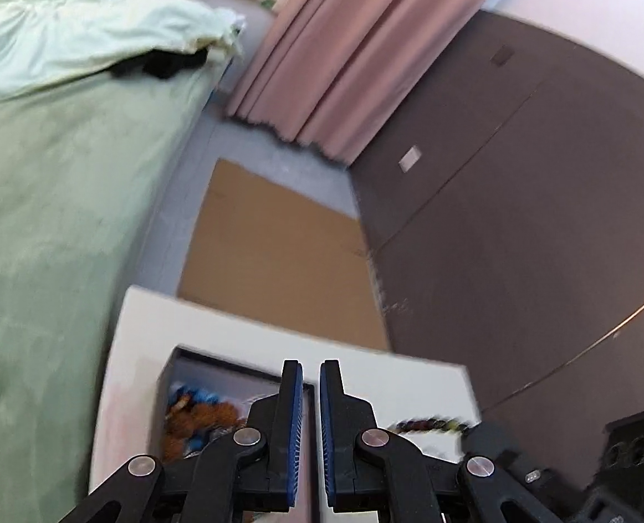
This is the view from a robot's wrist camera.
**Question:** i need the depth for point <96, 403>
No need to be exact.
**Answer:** 20 centimetres.

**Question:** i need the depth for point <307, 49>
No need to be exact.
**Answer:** 128 centimetres.

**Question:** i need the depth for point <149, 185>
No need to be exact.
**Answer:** 36 centimetres.

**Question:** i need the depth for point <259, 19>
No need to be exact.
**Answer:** 122 centimetres.

